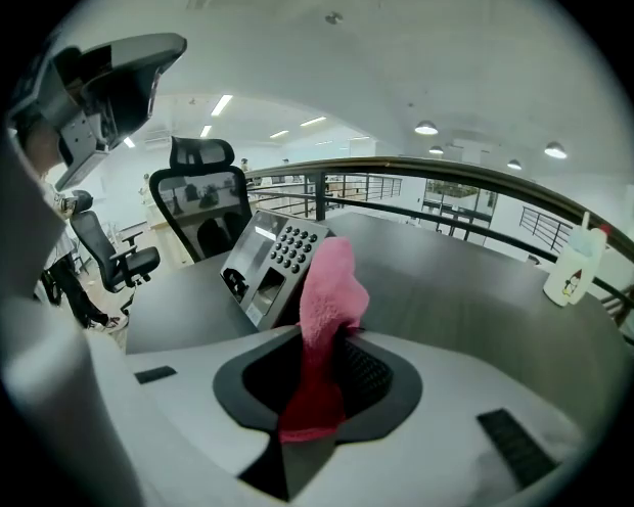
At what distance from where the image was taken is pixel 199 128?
12.100 ft

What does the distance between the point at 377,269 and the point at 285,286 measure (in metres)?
0.21

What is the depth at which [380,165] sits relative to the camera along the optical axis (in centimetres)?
59.8

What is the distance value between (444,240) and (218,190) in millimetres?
983

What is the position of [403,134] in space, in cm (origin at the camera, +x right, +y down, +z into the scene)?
(330.0, -456.9, 451.4)

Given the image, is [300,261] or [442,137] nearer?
[300,261]

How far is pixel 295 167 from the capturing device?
993mm

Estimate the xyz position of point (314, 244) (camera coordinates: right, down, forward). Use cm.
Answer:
(-0.3, -0.9, 15.4)

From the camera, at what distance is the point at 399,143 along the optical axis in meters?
4.70

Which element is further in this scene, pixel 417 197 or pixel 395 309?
pixel 417 197

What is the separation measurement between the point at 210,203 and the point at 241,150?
676.2cm

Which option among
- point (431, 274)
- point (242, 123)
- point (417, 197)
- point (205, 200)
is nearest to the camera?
point (431, 274)

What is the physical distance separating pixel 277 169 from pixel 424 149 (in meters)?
6.96

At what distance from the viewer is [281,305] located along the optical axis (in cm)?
14.6

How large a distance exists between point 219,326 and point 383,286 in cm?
26.2

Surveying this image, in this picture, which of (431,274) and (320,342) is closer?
(320,342)

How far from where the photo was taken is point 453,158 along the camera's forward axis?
13.949 feet

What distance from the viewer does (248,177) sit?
1.47 metres

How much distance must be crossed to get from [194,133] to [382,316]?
739.1 cm

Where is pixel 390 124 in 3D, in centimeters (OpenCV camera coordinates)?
(228.0, -406.3, 367.3)

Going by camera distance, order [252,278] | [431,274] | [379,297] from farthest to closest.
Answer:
[431,274] > [379,297] > [252,278]

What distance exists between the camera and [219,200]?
675 mm

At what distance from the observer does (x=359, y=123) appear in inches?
114.76
